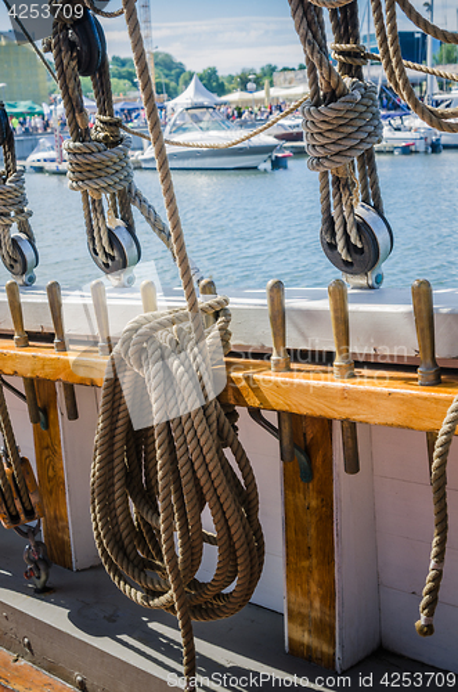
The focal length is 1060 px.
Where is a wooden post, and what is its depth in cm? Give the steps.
Location: (312, 547)
Edge pixels: (309, 417), (312, 660)
Apparent size = √((312 - 309)² + (660 - 417)²) = 243 px
Real size ≈ 56.4 cm
Distance = focal length × real size / apparent size = 1060 × 56.4 / 243 = 246.0 cm
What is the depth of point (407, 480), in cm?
244.5
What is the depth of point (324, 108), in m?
2.222
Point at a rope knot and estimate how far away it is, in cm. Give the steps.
Location: (342, 126)
Edge pixels: (307, 165), (375, 86)
Apparent size = √((375 - 307)² + (165 - 86)²) = 104 px
Real size ≈ 22.1 cm
Distance = focal length × real size / apparent size = 1060 × 22.1 / 104 = 225.2 cm
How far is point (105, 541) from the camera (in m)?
2.232
